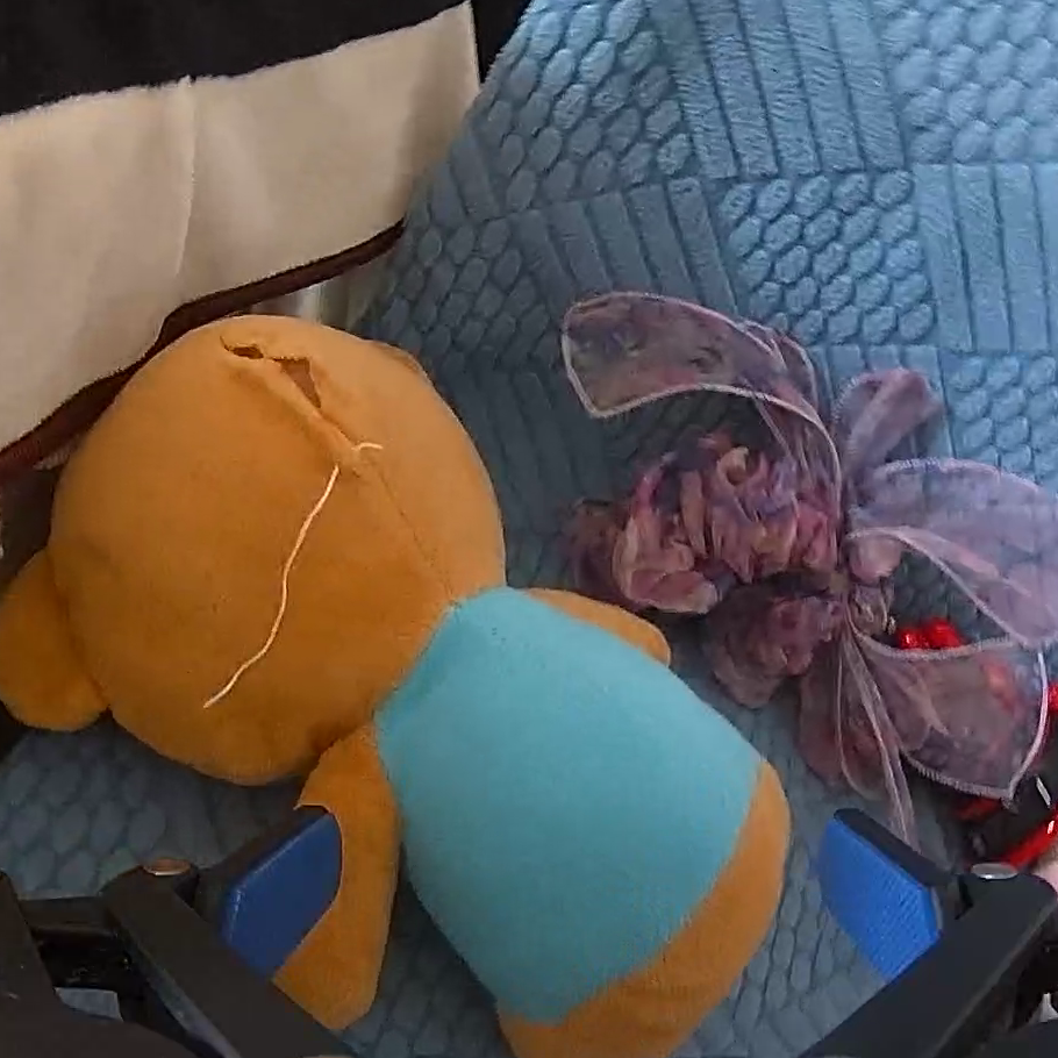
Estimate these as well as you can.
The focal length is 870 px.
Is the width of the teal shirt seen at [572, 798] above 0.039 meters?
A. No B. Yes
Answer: B
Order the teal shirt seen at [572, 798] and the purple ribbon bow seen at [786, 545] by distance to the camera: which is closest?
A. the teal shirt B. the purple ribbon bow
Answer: A
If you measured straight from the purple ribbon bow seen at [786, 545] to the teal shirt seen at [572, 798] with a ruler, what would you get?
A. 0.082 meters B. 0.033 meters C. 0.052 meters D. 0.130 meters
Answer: D
